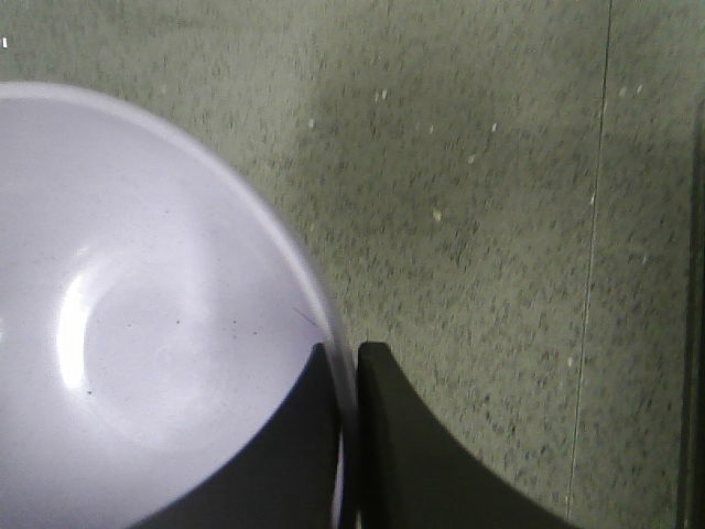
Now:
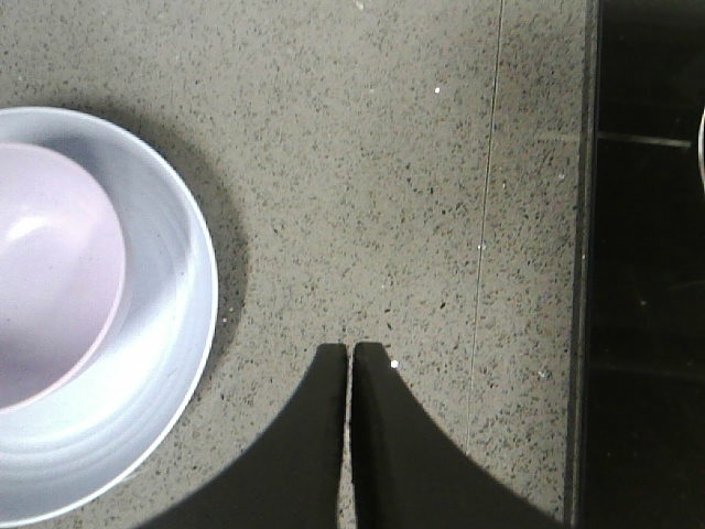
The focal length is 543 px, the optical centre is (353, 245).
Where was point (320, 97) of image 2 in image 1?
[392, 317]
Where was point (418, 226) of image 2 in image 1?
hidden
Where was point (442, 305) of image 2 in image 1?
out of view
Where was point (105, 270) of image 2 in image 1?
hidden
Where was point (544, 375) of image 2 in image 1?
out of view
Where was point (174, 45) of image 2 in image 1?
hidden
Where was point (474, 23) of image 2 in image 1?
[561, 241]
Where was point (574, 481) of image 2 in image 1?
out of view
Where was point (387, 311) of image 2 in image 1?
out of view
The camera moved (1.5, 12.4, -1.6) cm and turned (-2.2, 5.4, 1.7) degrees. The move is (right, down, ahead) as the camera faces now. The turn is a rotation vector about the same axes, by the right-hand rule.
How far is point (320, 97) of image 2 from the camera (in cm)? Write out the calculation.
Match in image 1: (392, 317)
Lens distortion: small
With the camera's turn undone = (392, 317) rotated by (2.2, -5.4, -1.7) degrees = (342, 295)
Parallax in y = 295 - 97 = 198 px
Pixels from centre = 295 - 245 = 50 px
Depth = (focal length * move down - pixels from centre * move ahead) / parallax = (543 * 12.4 - 50 * (-1.6)) / 198 = (6733.2 - (-80)) / 198 = 6813.2 / 198 = 34.4 cm
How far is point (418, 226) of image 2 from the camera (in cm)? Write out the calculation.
Match in image 1: hidden, so can't triangulate
Depth by eye ~ 32.4 cm
